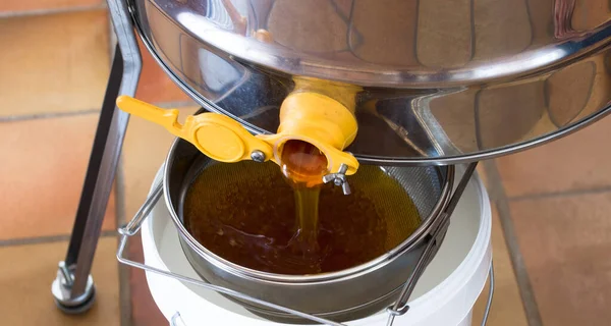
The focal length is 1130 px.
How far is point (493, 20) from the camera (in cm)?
74.6
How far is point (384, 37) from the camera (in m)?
0.75
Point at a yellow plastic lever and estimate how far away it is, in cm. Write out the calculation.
Pixel: (241, 145)
Opposite edges: (117, 104), (355, 132)
Size in the image = sqrt((355 - 117)**2 + (132 - 104)**2) = 240 px
Physical size ~ 17.0 cm
Distance = focal length * physical size / size in the image = 1130 * 17.0 / 240 = 80.0 cm
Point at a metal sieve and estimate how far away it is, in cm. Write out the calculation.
Pixel: (325, 286)
Opposite edges: (180, 237), (419, 258)
Size in the image = sqrt((419 - 180)**2 + (258 - 237)**2) = 240 px
Physical size ~ 19.2 cm
Distance = focal length * physical size / size in the image = 1130 * 19.2 / 240 = 90.4 cm
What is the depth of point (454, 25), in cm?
74.5
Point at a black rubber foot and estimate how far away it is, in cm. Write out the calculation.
Pixel: (79, 307)
Opposite edges: (59, 309), (95, 300)
Size in the image = sqrt((95 - 59)**2 + (309 - 300)**2) = 37 px
Physical size ~ 4.2 cm
Distance = focal length * physical size / size in the image = 1130 * 4.2 / 37 = 128.3 cm
